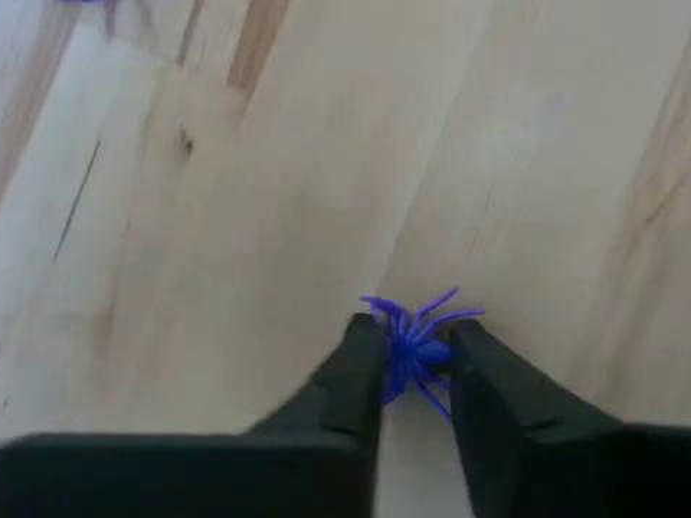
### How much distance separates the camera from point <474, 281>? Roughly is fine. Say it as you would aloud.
eight centimetres

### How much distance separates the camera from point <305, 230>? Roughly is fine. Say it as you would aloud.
eight centimetres

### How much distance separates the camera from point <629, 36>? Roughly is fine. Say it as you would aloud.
eight centimetres

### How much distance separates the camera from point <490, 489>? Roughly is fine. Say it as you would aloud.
seven centimetres

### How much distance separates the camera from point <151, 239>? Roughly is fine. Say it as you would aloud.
eight centimetres

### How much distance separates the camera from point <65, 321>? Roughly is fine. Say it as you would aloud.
nine centimetres

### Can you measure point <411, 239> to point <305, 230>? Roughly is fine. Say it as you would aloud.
two centimetres

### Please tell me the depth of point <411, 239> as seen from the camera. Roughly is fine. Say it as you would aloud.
eight centimetres

